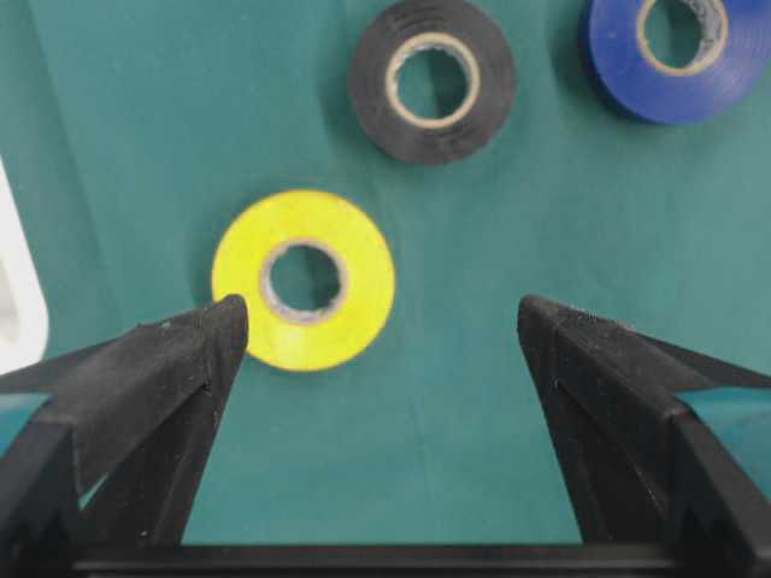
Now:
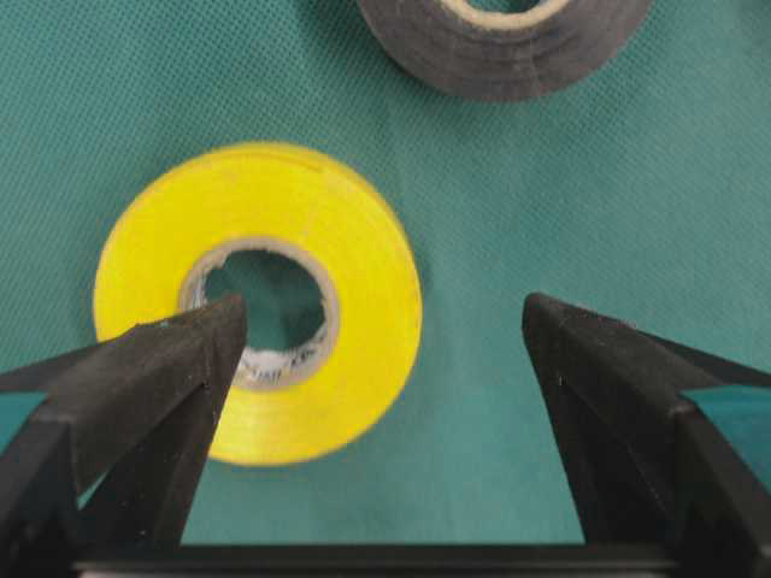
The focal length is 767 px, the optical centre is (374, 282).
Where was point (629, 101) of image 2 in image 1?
[507, 165]
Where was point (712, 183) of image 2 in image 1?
[558, 210]
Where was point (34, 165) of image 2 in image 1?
[174, 204]
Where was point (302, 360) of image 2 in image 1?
[327, 308]
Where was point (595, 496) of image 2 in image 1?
on the gripper
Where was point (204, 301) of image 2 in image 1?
[269, 280]
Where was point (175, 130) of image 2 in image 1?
[254, 184]
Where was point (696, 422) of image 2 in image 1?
on the gripper
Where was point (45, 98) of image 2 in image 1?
[182, 166]
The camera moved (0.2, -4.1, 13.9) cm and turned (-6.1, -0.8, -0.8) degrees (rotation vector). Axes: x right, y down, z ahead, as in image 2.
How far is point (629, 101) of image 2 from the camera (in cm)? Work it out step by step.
Match in image 1: (507, 165)
Lens distortion: small
With the camera's turn undone = (507, 165) rotated by (6.1, 0.8, 0.8) degrees = (523, 81)
Parallax in x = 523 - 629 = -106 px
Pixels from centre = 523 - 374 = 149 px
Depth = (focal length · move right - pixels from centre · move ahead) / parallax = (767 · 0.2 - 149 · 13.9) / (-106) = (153.4 - 2071.1) / (-106) = -1917.7 / (-106) = 18.1 cm
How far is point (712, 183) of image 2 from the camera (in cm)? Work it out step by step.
Match in image 1: (558, 210)
Lens distortion: small
With the camera's turn undone = (558, 210) rotated by (6.1, 0.8, 0.8) degrees = (574, 129)
Parallax in x = 574 - 712 = -138 px
Pixels from centre = 574 - 374 = 200 px
Depth = (focal length · move right - pixels from centre · move ahead) / parallax = (767 · 0.2 - 200 · 13.9) / (-138) = (153.4 - 2780) / (-138) = -2626.6 / (-138) = 19.0 cm
